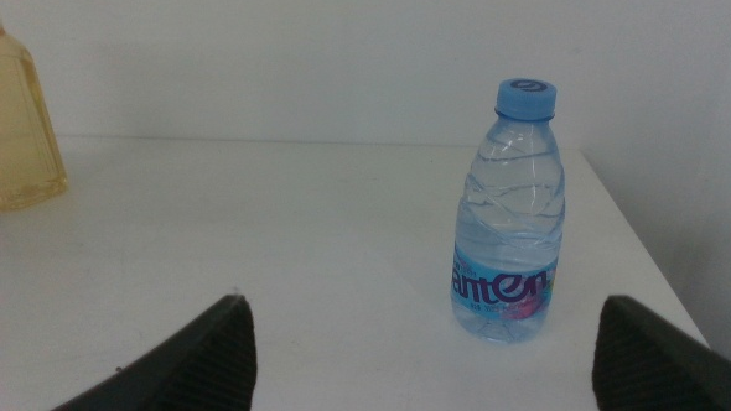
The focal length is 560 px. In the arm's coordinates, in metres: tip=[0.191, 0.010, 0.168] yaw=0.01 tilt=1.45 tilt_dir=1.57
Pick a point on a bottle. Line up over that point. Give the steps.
Bottle: pixel (511, 208)
Spot straight below the gripper: below the picture
Offset right in the picture ≈ 0.063 m
Offset up in the picture ≈ 0.192 m
Picture right, in the arm's axes = (cos(yaw), sin(yaw)) = (cos(0.01), sin(0.01)) = (1.000, 0.010)
Picture up, in the arm's axes = (-sin(yaw), cos(yaw)) = (-0.010, 1.000)
Move = offset right × picture right + offset up × picture up = 0.063 × (1.000, 0.010) + 0.192 × (-0.010, 1.000) = (0.061, 0.193) m
Target = tip + move = (0.191, 0.010) + (0.061, 0.193) = (0.252, 0.203) m
Length of the move = √(0.061² + 0.193²) = 0.202 m
Lined up before moving (within 0.02 m)? 0.202 ≥ 0.02, so no
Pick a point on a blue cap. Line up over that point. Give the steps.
Blue cap: pixel (527, 95)
Spot straight below the gripper: below the picture
Offset right in the picture ≈ 0.063 m
Offset up in the picture ≈ 0.199 m
Picture right, in the arm's axes = (cos(yaw), sin(yaw)) = (cos(0.01), sin(0.01)) = (1.000, 0.010)
Picture up, in the arm's axes = (-sin(yaw), cos(yaw)) = (-0.010, 1.000)
Move = offset right × picture right + offset up × picture up = 0.063 × (1.000, 0.010) + 0.199 × (-0.010, 1.000) = (0.061, 0.200) m
Target = tip + move = (0.191, 0.010) + (0.061, 0.200) = (0.252, 0.210) m
Length of the move = √(0.061² + 0.200²) = 0.209 m
Lined up before moving (within 0.02 m)? 0.209 ≥ 0.02, so no
